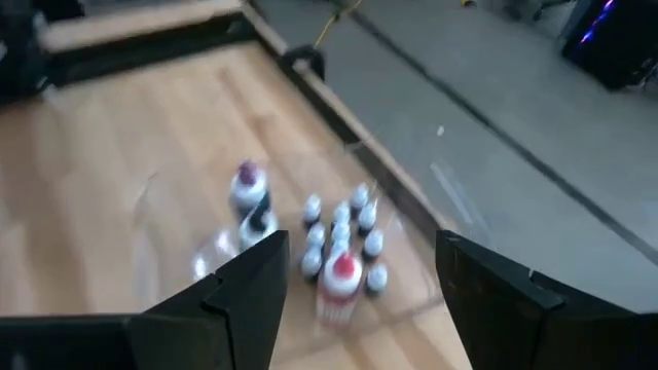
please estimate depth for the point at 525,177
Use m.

Looks like 1.552 metres.

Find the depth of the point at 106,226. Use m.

The camera is 0.350 metres from the point at 106,226.

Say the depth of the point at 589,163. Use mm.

Somewhere near 1639 millimetres.

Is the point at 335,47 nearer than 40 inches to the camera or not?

No

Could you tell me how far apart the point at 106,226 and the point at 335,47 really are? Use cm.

~195.8 centimetres

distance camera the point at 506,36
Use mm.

Maybe 2332 millimetres.

